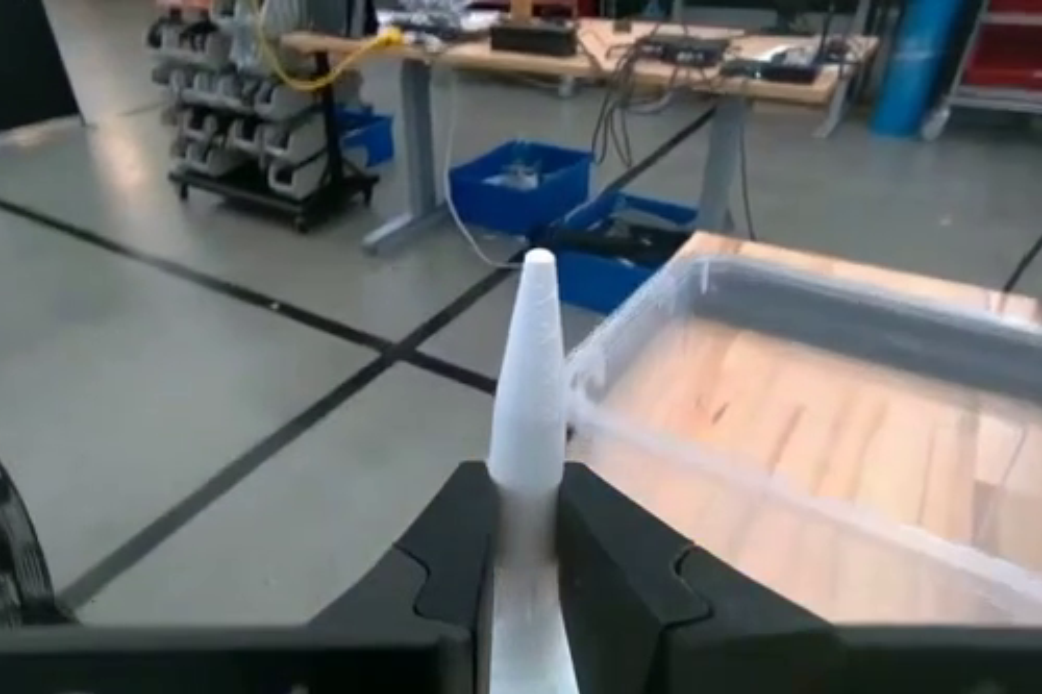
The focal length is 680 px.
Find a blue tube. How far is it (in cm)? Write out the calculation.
Position in the image: (928, 55)
Endpoints: (890, 57), (939, 73)
Apparent size = √((939 - 890)² + (73 - 57)²) = 52 px
Physical size ≈ 26.5 cm
Depth = focal length · physical size / apparent size = 680 · 26.5 / 52 = 346.5 cm
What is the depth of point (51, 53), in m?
4.32
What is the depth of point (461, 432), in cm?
184.7
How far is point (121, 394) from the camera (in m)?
2.05
